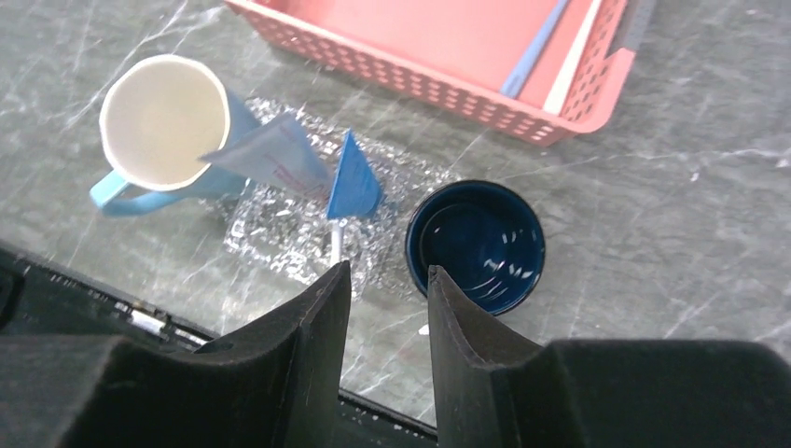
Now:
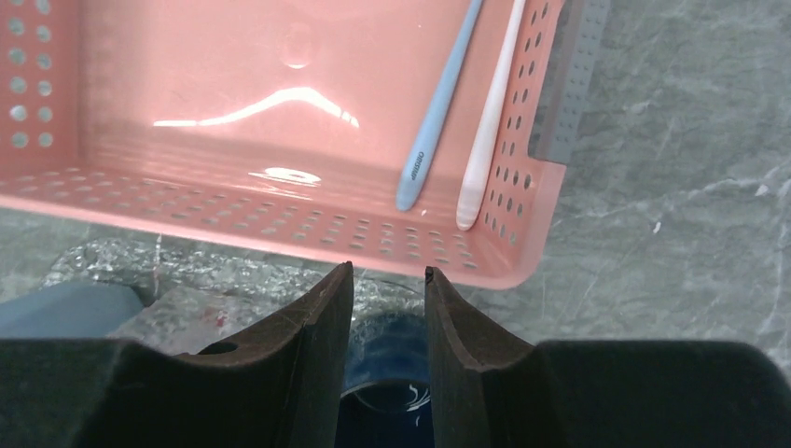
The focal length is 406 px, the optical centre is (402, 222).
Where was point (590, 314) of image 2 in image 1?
[634, 242]
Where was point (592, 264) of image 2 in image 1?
[639, 197]
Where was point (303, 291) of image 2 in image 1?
[400, 171]
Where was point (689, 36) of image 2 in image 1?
[722, 39]
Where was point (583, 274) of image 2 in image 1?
[630, 205]
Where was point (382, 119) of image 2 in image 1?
[491, 53]
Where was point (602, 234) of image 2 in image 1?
[648, 173]
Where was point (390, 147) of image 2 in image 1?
[492, 74]
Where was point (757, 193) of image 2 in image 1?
[779, 165]
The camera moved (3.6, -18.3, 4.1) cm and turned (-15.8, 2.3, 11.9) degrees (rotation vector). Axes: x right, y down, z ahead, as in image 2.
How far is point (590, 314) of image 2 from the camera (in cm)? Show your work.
In image 1: (634, 242)
Lens distortion: small
With the camera's turn undone = (634, 242) rotated by (15.8, -2.3, -11.9) degrees = (609, 82)
Parallax in y = 82 - 314 = -232 px
Pixels from centre = 82 - 222 = -140 px
Depth = (focal length · move down - pixels from centre · move ahead) / parallax = (406 · (-18.3) - (-140) · 4.1) / (-232) = (-7429.8 - (-574)) / (-232) = -6855.8 / (-232) = 29.6 cm
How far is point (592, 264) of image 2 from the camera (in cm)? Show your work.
In image 1: (639, 197)
Lens distortion: small
With the camera's turn undone = (639, 197) rotated by (15.8, -2.3, -11.9) degrees = (612, 32)
Parallax in y = 32 - 264 = -232 px
Pixels from centre = 32 - 222 = -190 px
Depth = (focal length · move down - pixels from centre · move ahead) / parallax = (406 · (-18.3) - (-190) · 4.1) / (-232) = (-7429.8 - (-779)) / (-232) = -6650.8 / (-232) = 28.7 cm
